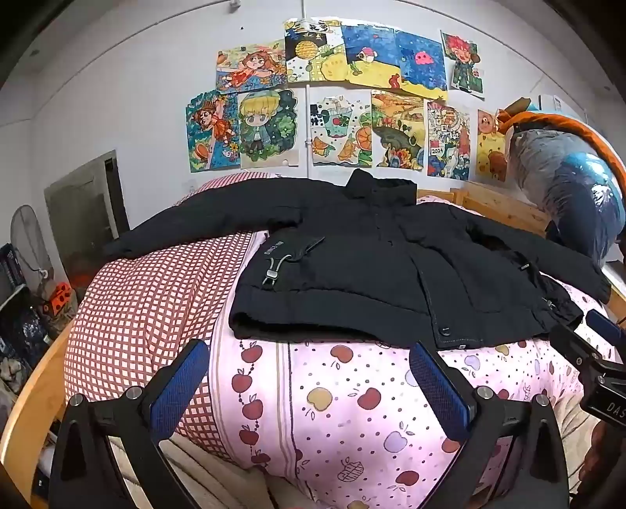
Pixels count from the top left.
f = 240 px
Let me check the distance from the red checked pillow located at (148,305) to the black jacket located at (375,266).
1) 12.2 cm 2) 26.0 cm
2) 26.0 cm
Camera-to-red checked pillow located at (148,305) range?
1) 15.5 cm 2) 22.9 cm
2) 22.9 cm
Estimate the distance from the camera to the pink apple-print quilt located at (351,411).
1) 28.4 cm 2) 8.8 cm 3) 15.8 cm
3) 15.8 cm
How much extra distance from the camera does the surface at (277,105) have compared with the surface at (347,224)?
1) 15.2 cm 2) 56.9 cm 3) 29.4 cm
3) 29.4 cm
